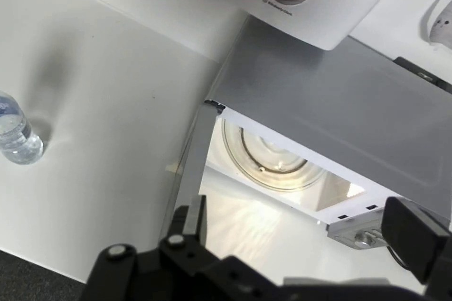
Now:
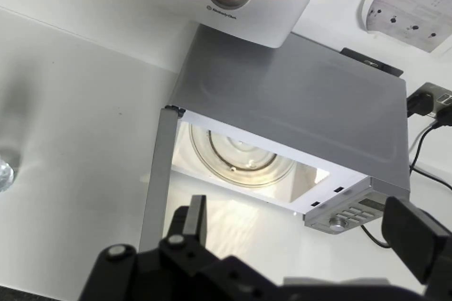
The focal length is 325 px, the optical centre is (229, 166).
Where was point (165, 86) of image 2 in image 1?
[202, 74]
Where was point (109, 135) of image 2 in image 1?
[141, 119]
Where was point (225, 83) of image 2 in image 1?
[269, 82]
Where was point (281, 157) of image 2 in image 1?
[313, 164]
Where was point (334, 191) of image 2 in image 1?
[367, 208]
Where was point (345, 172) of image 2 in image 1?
[381, 191]
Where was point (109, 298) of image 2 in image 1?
on the gripper
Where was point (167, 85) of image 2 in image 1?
[204, 73]
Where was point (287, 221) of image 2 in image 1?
[309, 229]
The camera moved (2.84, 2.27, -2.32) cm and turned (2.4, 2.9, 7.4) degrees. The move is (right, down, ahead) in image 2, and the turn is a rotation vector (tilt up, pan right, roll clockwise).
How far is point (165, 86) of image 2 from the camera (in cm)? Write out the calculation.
Match in image 1: (202, 74)
Lens distortion: small
Corrected for the turn = (202, 74) rotated by (-2.4, -2.9, -7.4) degrees = (175, 93)
Parallax in x = 175 - 165 = 10 px
Pixels from centre = 175 - 229 = -54 px
Depth = (focal length * move right - pixels from centre * move ahead) / parallax = (325 * 2.84 - (-54) * (-2.32)) / 10 = (923 - 125.28) / 10 = 797.72 / 10 = 79.8 cm
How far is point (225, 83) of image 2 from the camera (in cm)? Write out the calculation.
Match in image 1: (269, 82)
Lens distortion: small
Corrected for the turn = (269, 82) rotated by (-2.4, -2.9, -7.4) degrees = (242, 93)
Parallax in x = 242 - 225 = 17 px
Pixels from centre = 242 - 229 = 13 px
Depth = (focal length * move right - pixels from centre * move ahead) / parallax = (325 * 2.84 - 13 * (-2.32)) / 17 = (923 - (-30.16)) / 17 = 953.16 / 17 = 56.1 cm
